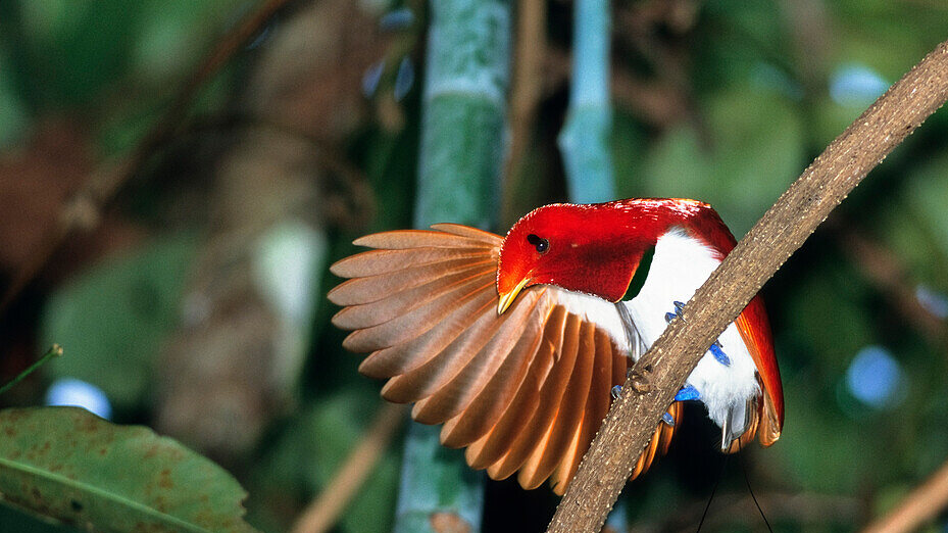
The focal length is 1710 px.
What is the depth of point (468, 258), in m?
0.456
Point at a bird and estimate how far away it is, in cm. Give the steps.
Location: (550, 330)
Endpoints: (335, 320), (769, 339)
Span in pixels = sqrt((769 - 335)**2 + (339 - 320)**2) = 434 px
Real span ~ 11.5 cm
Distance = focal length * real span / span in pixels = 1710 * 11.5 / 434 = 45.3 cm
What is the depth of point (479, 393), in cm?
45.3
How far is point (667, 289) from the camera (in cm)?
44.7
